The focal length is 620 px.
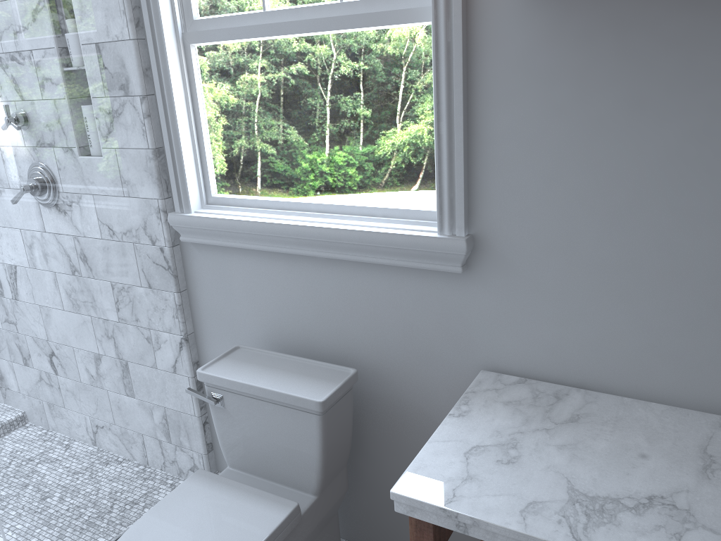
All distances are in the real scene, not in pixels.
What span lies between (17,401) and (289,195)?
9.93 metres

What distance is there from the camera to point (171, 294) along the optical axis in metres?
2.14

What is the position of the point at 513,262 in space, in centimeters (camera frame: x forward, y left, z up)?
(153, -37, 2)

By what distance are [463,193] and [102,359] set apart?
3505 millimetres

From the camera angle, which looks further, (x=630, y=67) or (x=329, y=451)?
(x=329, y=451)

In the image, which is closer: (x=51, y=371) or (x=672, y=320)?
(x=672, y=320)

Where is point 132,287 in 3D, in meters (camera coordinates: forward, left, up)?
(4.43, 1.62, -0.12)

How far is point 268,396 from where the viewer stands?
1709 mm

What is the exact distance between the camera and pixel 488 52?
1401 mm

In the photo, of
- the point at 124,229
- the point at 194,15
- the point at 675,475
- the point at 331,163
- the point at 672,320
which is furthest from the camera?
the point at 331,163

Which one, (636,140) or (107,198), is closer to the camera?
(636,140)

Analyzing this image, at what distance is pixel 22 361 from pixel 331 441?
131 inches

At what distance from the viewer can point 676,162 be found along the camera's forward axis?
4.21ft

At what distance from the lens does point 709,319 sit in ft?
4.42

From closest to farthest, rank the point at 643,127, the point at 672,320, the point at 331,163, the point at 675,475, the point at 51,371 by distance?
1. the point at 675,475
2. the point at 643,127
3. the point at 672,320
4. the point at 51,371
5. the point at 331,163

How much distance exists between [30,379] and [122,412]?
0.64 m

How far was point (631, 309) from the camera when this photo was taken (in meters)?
1.42

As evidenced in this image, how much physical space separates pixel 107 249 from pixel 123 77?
1407 millimetres

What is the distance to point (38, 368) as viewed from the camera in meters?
4.22

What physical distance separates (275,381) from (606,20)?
1205mm

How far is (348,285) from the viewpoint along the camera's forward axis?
180cm

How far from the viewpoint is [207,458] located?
234 cm

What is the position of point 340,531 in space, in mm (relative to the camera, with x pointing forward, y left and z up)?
(2151, 69, -899)
